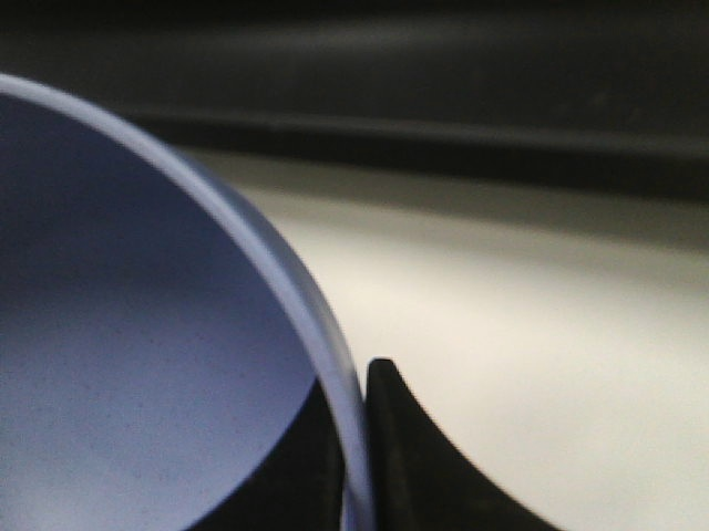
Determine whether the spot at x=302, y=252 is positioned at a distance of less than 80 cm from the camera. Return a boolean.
true
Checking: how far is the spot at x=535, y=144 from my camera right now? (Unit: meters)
0.256 m
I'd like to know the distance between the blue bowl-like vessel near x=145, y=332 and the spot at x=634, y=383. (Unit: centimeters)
27.1 cm
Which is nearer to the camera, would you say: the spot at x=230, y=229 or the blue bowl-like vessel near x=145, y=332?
the spot at x=230, y=229
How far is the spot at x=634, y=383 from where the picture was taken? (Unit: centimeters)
30.7 cm
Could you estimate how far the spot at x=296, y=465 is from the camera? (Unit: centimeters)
7.6 cm
